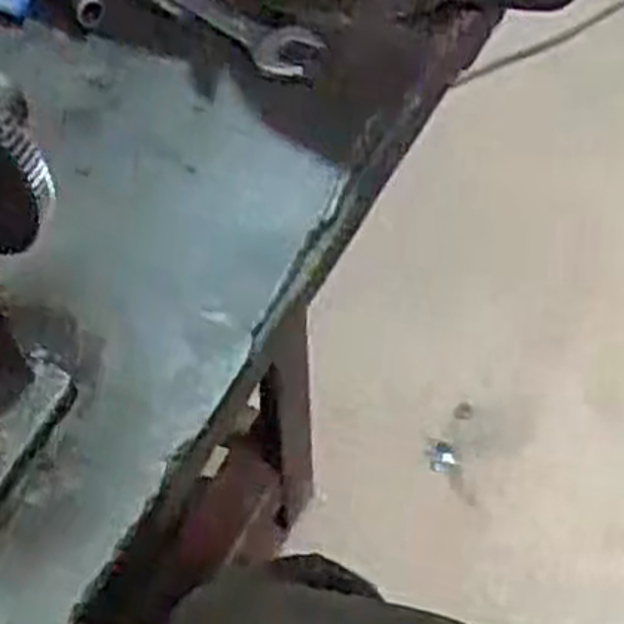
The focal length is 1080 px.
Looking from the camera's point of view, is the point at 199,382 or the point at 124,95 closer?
the point at 199,382

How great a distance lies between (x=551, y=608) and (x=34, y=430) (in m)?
0.732

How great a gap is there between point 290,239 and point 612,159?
89.0 centimetres

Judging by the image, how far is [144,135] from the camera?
1.658 feet

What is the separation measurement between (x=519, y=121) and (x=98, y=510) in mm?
950

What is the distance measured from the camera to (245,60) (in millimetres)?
525

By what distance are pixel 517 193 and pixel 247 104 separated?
81.1cm

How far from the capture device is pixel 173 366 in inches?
16.74

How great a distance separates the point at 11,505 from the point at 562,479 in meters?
0.789

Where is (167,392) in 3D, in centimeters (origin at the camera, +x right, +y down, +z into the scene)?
(-5.6, 3.1, 41.5)

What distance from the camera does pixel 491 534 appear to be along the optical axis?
3.365 ft

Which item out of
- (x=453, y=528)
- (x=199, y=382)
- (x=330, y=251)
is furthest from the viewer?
(x=453, y=528)

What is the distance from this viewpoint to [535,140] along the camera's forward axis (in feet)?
4.098

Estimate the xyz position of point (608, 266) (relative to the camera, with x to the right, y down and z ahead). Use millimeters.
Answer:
(359, -55, 1325)

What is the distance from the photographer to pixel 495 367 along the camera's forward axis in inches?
46.01

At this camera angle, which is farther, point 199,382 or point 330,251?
point 330,251

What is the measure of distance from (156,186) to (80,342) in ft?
0.308

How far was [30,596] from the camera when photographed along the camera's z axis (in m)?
0.359

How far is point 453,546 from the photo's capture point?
3.325 feet

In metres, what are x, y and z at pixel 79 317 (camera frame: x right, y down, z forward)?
(-0.094, 0.002, 0.433)

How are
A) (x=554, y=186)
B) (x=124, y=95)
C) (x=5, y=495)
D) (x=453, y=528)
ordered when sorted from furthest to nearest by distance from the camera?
(x=554, y=186), (x=453, y=528), (x=124, y=95), (x=5, y=495)

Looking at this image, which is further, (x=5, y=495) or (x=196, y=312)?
(x=196, y=312)

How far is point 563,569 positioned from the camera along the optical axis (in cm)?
101.2
